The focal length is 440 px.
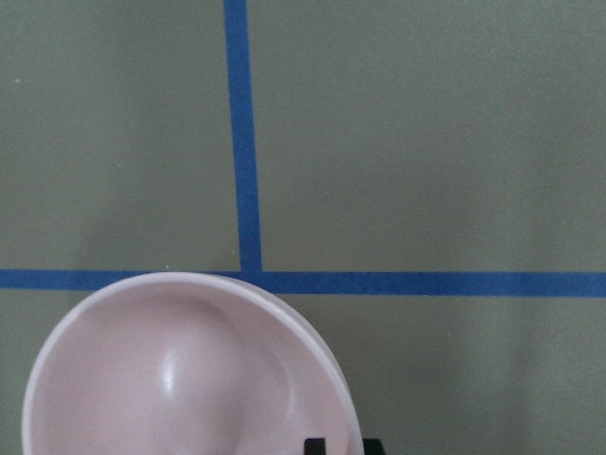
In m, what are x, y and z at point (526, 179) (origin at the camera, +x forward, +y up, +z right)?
(0.170, 0.018, 0.087)

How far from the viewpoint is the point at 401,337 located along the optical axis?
0.604 feet

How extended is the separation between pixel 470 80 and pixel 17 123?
0.21 m

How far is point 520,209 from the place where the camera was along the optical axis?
171 mm

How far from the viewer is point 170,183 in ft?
0.65

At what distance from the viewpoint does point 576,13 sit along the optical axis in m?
0.16

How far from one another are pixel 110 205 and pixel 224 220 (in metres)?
0.06

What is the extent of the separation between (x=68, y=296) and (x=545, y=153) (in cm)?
22.1

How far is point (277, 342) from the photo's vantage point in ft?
0.59

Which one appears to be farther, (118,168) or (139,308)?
(118,168)

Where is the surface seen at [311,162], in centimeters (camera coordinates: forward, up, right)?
(18.5, 2.7, 0.3)

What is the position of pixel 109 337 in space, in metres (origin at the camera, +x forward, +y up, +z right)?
(0.172, -0.044, -0.076)

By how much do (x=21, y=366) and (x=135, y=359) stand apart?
8.7 cm

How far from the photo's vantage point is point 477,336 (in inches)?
7.02

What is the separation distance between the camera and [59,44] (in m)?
0.20

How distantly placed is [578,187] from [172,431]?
0.19 m

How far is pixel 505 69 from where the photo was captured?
0.550 ft

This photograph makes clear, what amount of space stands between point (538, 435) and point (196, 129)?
7.57 inches

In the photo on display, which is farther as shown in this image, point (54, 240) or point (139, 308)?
point (54, 240)

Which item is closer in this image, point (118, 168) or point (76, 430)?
point (76, 430)

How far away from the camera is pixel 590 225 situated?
0.17 m
